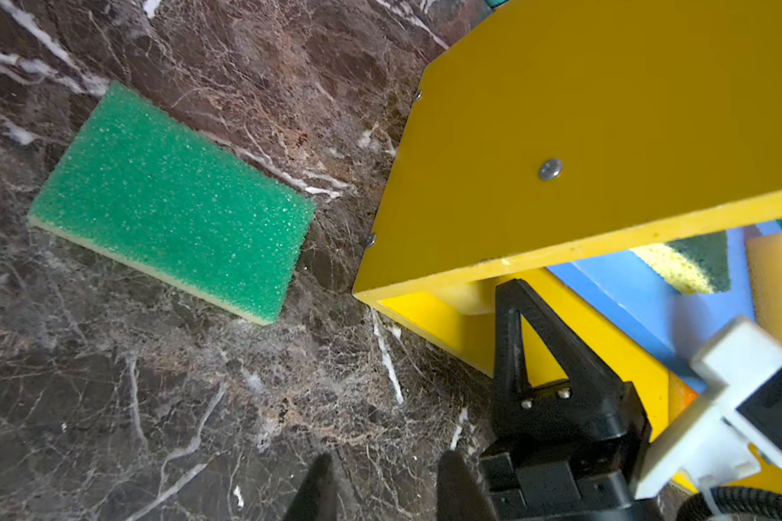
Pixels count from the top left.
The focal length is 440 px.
If you were moving the green sponge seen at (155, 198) instead, would you move it left or right, as the camera sees it, to put it dead centre? Right.
Where should a robot be, right or left of the green sponge, to pull it away from the side edge of the picture it's nearest? Right.
